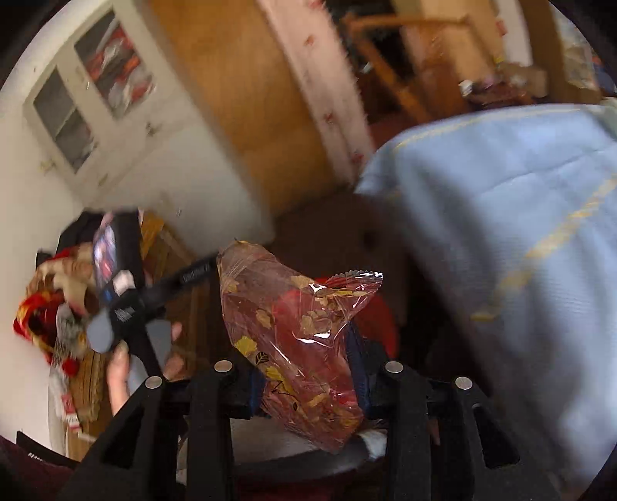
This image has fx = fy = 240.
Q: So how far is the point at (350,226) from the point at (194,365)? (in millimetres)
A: 1001 millimetres
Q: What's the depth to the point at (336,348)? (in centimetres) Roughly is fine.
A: 10 centimetres
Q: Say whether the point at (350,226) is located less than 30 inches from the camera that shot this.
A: no
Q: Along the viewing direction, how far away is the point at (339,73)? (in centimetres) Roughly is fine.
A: 109 centimetres
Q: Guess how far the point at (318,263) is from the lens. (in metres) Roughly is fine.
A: 1.17 metres
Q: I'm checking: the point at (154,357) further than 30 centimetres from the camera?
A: no
